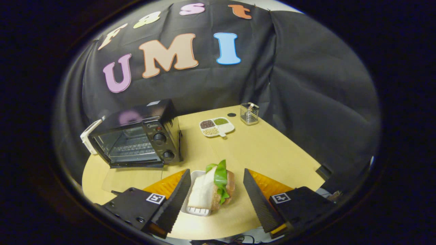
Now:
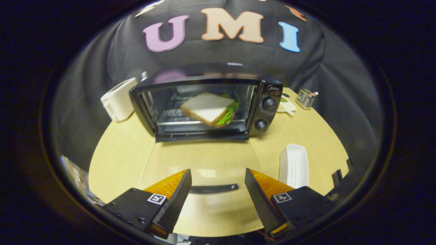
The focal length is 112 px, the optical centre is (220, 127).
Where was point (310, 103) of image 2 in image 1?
[255, 117]
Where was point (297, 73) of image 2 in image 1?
[245, 87]
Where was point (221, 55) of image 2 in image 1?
[163, 90]
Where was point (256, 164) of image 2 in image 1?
hidden
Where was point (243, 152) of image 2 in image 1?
[159, 178]
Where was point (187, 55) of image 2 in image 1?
[137, 94]
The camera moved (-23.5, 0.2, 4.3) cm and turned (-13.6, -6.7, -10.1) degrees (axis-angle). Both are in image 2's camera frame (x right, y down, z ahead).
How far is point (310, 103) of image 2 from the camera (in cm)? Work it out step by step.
In image 1: (255, 117)
Lens distortion: too large to triangulate
Depth ≈ 44.4 cm
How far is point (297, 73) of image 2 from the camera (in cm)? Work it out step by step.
In image 1: (245, 87)
Lens distortion: too large to triangulate
Depth ≈ 57.4 cm
